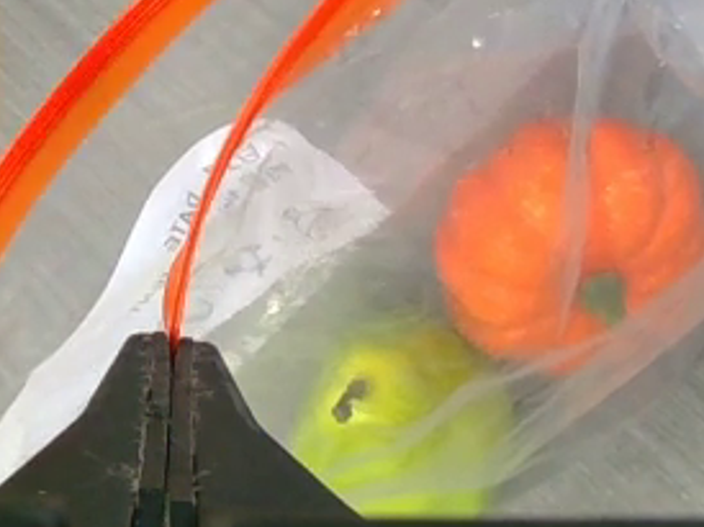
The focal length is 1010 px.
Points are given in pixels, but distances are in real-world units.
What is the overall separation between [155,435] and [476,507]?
0.28m

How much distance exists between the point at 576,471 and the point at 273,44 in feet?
0.64

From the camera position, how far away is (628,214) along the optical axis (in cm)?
32.8

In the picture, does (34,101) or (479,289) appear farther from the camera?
(34,101)

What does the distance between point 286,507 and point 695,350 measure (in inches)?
11.25

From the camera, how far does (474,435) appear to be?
0.35 meters

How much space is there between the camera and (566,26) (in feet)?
1.13

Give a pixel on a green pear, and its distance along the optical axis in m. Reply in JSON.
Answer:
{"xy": [399, 412], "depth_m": 0.351}

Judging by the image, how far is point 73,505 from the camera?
0.269 ft

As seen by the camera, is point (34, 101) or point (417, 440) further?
point (34, 101)

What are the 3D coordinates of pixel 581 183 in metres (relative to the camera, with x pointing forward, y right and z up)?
(0.330, 0.071, 0.025)

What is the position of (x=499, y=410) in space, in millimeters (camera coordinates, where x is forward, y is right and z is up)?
(353, 49, -49)

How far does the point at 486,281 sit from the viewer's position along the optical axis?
13.32 inches

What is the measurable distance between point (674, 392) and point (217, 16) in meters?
0.22

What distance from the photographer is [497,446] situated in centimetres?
35.6

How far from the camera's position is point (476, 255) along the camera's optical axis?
33.9 centimetres

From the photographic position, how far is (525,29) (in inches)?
13.76
